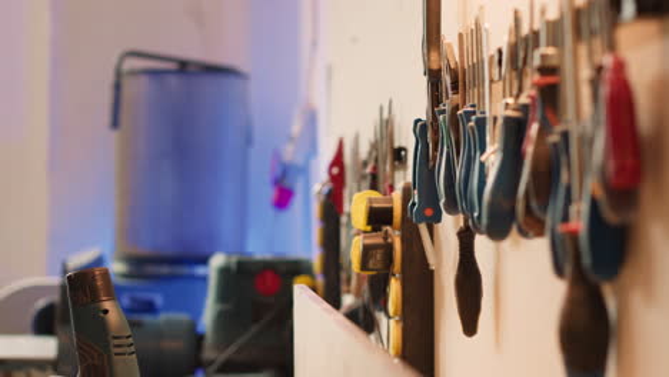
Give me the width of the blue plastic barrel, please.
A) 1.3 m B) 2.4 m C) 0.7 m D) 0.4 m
D
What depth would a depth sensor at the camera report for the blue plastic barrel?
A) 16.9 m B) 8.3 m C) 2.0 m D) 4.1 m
D
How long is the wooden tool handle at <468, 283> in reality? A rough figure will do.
0.1 m
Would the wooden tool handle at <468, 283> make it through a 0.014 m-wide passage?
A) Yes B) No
B
